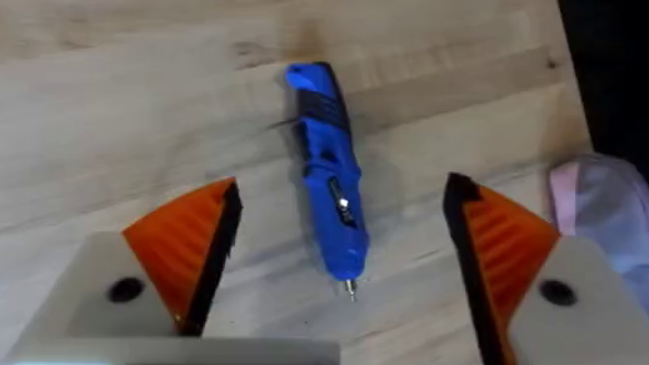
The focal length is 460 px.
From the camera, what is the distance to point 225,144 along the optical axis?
42.9 cm

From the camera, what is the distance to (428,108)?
485mm

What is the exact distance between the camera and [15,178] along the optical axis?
383mm

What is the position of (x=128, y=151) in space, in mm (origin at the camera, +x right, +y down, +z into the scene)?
(-174, -27, 407)

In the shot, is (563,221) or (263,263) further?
(563,221)

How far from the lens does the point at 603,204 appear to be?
0.466 metres

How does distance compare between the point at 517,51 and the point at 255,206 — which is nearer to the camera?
the point at 255,206

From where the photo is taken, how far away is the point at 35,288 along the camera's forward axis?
0.385 metres

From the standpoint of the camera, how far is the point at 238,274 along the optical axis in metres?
0.429

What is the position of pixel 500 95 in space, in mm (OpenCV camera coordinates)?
(198, -98, 509)

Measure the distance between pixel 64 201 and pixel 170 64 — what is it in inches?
5.94

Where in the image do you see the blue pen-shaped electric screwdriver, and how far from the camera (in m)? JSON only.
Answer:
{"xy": [328, 170], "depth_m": 0.412}

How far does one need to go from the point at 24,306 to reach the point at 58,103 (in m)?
0.173

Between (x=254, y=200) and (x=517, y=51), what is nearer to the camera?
(x=254, y=200)

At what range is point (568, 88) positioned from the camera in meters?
0.533

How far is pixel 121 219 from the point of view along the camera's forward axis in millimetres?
405

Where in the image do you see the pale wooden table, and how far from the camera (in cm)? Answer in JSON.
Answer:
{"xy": [88, 64], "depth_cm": 40.1}

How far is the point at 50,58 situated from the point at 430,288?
41.9cm

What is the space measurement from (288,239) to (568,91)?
37.3 cm
